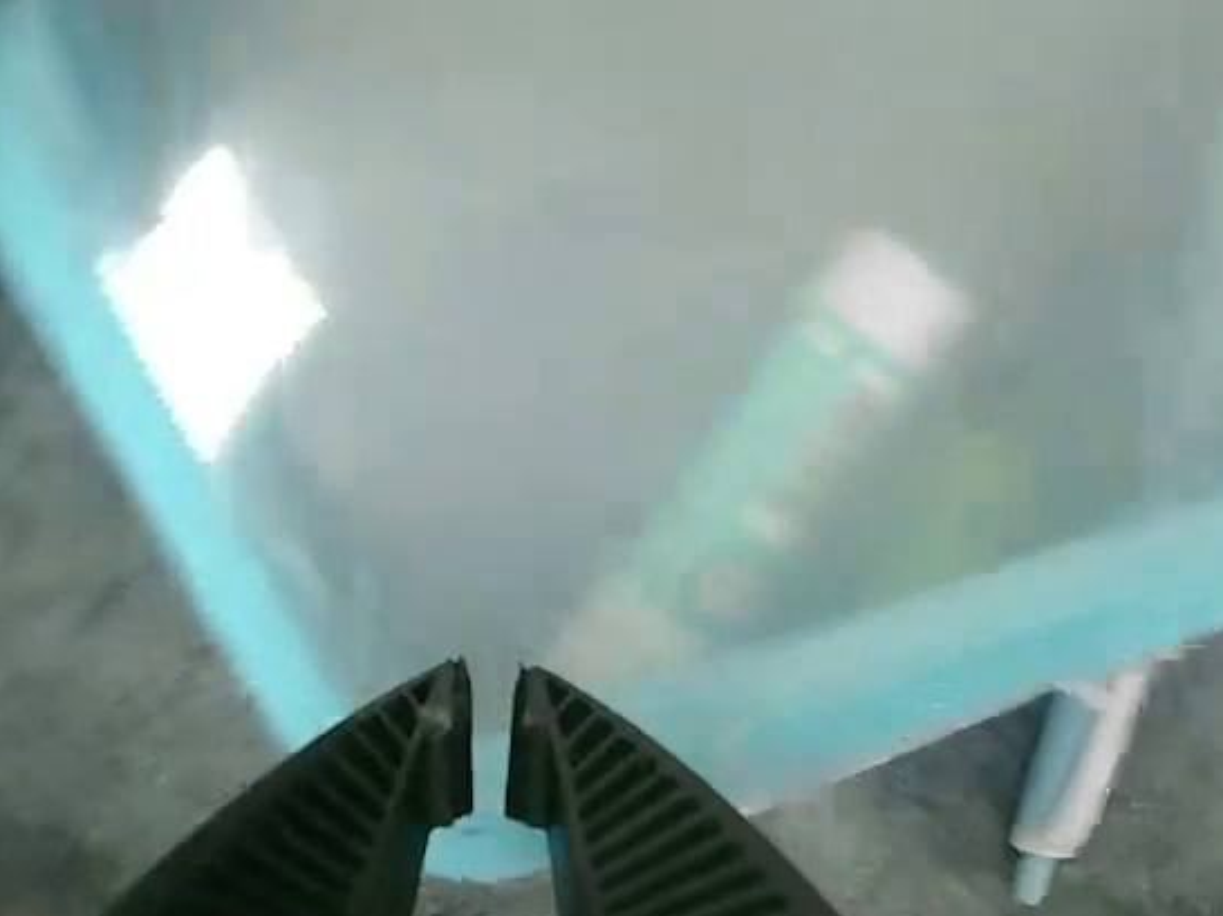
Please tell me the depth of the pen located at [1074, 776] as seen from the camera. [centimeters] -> 18
